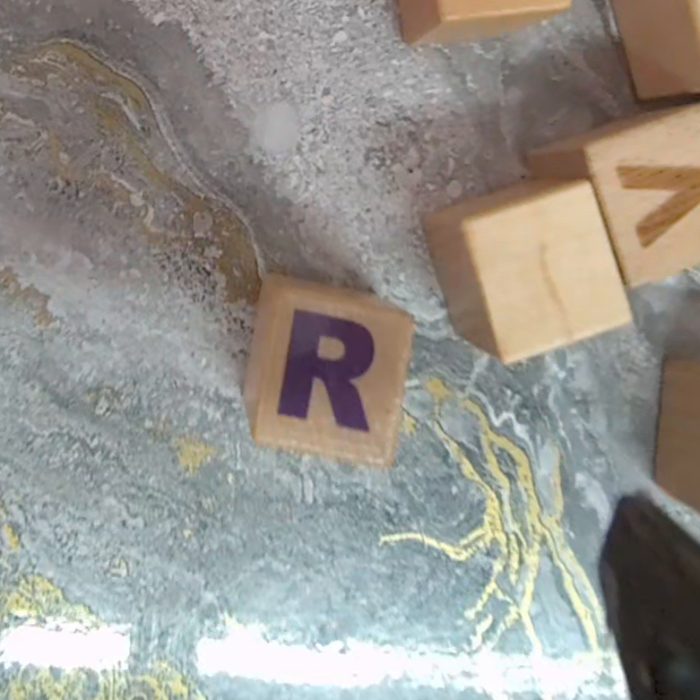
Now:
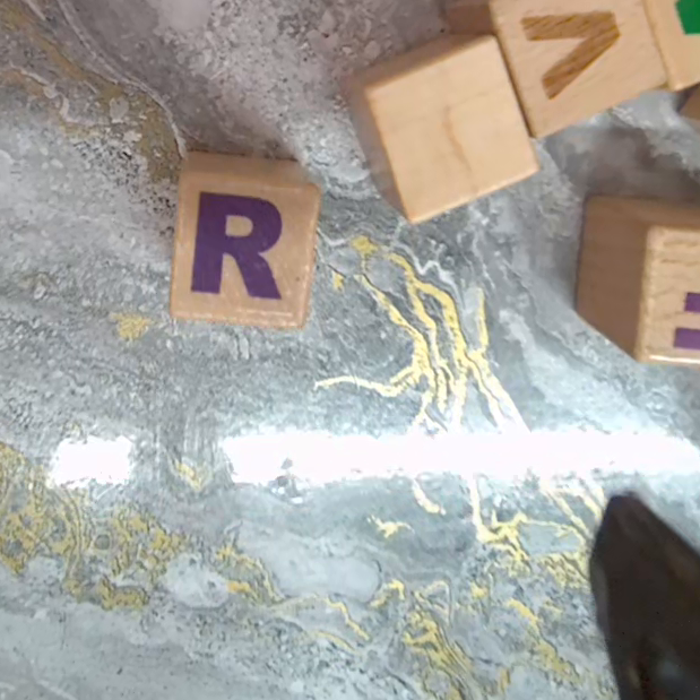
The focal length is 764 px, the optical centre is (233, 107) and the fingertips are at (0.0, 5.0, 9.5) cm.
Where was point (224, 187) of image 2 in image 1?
[318, 307]
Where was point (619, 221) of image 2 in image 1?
out of view
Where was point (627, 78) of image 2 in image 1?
out of view
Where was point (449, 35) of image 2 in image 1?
[533, 180]
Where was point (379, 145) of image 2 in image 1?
[470, 280]
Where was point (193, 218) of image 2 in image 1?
[285, 336]
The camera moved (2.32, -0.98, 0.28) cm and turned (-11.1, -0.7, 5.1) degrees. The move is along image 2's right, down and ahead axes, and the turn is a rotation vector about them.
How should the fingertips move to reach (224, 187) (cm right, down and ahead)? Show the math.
Match in image 1: (318, 307)
Lens distortion: small
Corrected for the turn = (318, 307) rotated by (11.1, 0.7, -5.1) degrees = (335, 147)
Parallax in x = 335 - 224 = 111 px
Pixels from centre = 335 - 233 = 102 px
Depth = (focal length * move right - pixels from centre * move ahead) / parallax = (764 * 2.32 - 102 * 0.28) / 111 = (1772.48 - 28.56) / 111 = 1743.92 / 111 = 15.7 cm
Right of the camera = (x - centre x) * depth / focal length = (224 - 233) * 15.7 / 764 = -0.2 cm
Down from the camera = (y - centre y) * depth / focal length = (187 - 107) * 15.7 / 764 = 1.6 cm
Offset = (right, down, depth) - fingertips = (-0.2, 1.6, 15.7) - (0.0, 5.0, 9.5) = (-0.2, -3.4, 6.2) cm
Is that point where the fingertips would close? no
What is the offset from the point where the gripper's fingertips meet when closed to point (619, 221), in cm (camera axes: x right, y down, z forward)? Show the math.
Match in image 1: out of view, so can't triangulate
Depth ≈ 17.4 cm
Right of the camera ≈ 8.8 cm
Down from the camera ≈ 2.4 cm
Offset = (right, down, depth) - fingertips = (8.8, 2.4, 17.4) - (0.0, 5.0, 9.5) = (8.8, -2.6, 7.9) cm
Is that point where the fingertips would close? no
